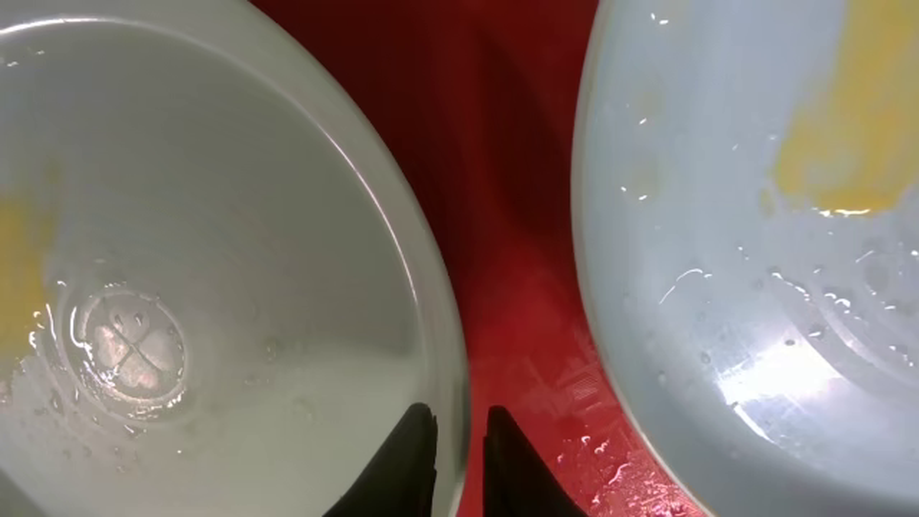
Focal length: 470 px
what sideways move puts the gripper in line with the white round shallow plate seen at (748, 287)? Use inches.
right: 2.4 inches
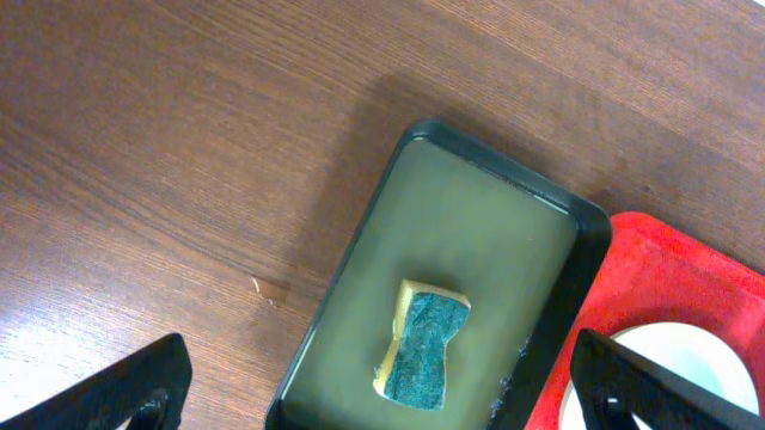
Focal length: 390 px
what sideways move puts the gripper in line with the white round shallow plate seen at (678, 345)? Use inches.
right: 10.7 inches
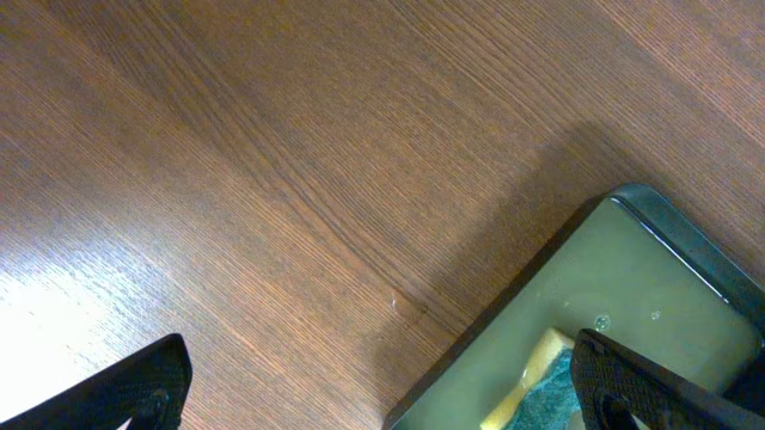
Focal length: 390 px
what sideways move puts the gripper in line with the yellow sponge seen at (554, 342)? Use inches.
right: 5.1 inches
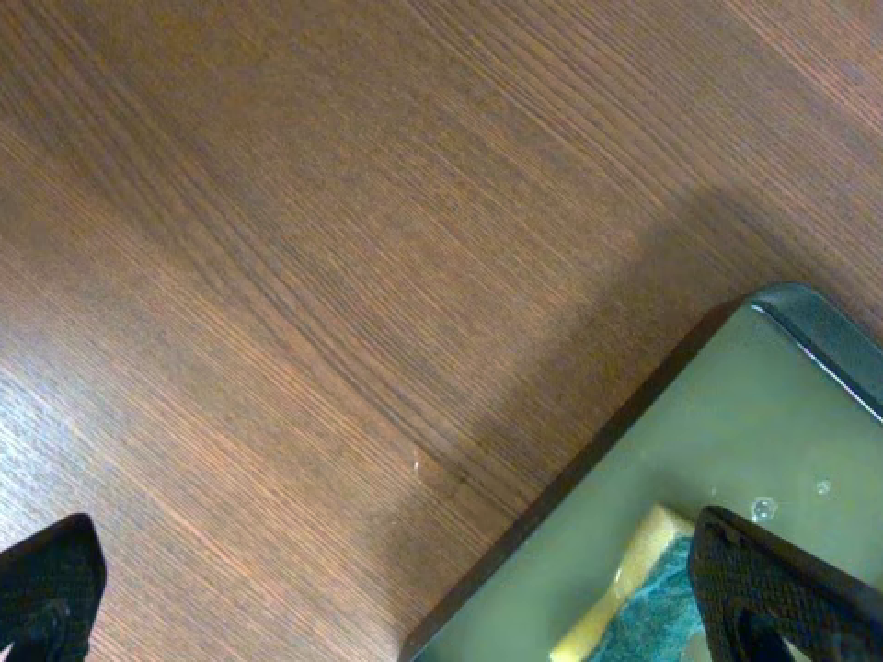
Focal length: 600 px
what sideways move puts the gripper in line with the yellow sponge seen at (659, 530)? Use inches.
right: 5.0 inches
